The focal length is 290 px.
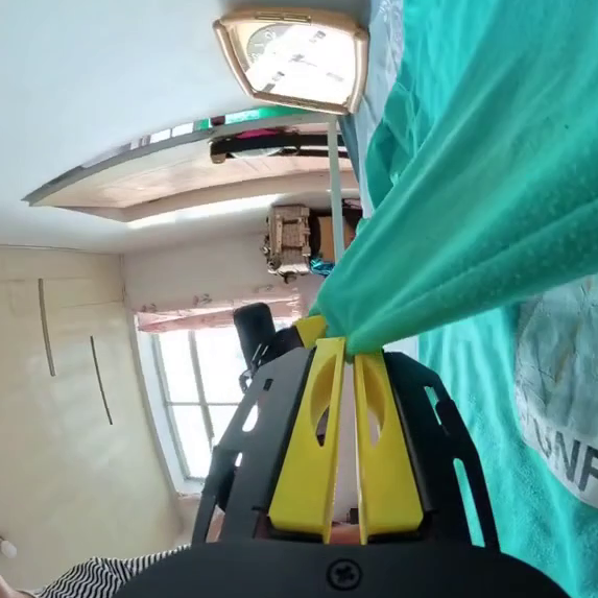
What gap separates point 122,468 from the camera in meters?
2.743

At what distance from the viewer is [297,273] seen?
2.650 metres

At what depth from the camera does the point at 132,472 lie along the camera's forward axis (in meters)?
2.870

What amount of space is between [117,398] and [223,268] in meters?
1.956

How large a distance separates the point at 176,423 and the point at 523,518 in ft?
14.231

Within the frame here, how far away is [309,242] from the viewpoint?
2332 mm

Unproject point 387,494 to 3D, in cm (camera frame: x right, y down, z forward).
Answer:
(2.0, 4.5, 5.5)

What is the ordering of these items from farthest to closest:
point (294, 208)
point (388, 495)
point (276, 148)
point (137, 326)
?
point (137, 326) > point (294, 208) > point (276, 148) > point (388, 495)

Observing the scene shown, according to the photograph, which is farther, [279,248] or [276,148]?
[279,248]

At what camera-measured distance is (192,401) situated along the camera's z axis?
3648 millimetres

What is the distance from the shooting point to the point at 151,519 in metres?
2.891

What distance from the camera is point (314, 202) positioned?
2239 millimetres

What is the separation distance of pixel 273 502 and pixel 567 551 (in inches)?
5.54

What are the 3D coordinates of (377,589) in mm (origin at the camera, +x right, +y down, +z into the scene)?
(12, 49, 32)

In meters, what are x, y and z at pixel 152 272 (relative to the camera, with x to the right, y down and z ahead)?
(-1.715, -0.347, 3.271)

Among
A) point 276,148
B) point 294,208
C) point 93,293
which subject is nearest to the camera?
point 276,148

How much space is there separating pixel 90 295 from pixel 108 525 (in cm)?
247.7

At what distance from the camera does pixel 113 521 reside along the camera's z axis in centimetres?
229.1

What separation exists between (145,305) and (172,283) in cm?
47.1

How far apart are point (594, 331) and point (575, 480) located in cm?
6.7

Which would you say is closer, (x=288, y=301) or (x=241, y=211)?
(x=241, y=211)

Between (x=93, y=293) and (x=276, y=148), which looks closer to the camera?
(x=276, y=148)

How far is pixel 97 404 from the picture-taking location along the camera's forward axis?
2.664 m
